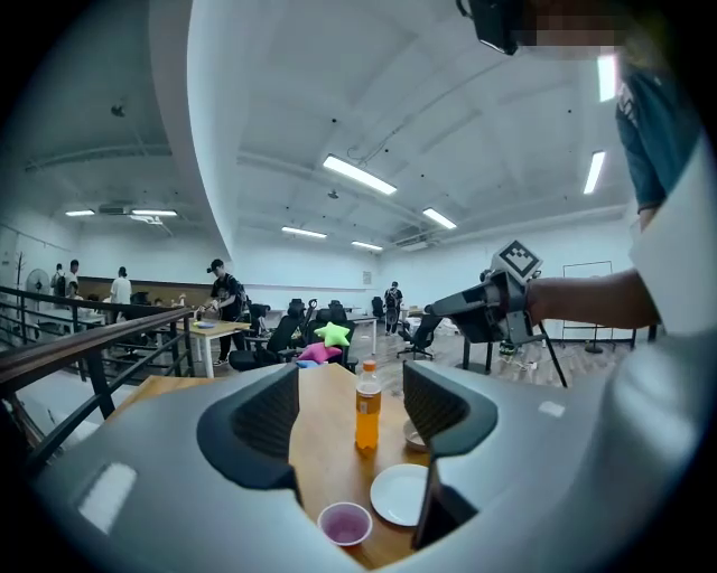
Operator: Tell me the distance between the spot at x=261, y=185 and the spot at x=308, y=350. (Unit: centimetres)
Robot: 385.9 cm.
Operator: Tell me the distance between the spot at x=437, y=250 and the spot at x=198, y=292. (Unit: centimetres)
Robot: 804.5 cm.
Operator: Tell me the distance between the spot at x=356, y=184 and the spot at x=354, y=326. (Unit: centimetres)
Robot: 320.9 cm.
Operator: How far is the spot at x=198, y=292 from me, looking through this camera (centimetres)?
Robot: 411.0 cm.
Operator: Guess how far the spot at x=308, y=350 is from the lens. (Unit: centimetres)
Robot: 152.6 cm.
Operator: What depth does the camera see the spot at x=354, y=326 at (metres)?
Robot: 1.867 m.
